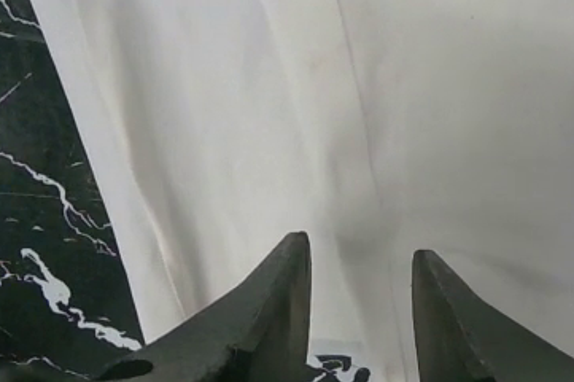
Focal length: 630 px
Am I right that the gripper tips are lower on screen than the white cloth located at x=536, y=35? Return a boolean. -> True
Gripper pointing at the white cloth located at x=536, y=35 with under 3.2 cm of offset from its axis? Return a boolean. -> False
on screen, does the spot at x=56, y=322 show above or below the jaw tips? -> Below
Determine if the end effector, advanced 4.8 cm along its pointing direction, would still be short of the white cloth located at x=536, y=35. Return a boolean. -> False
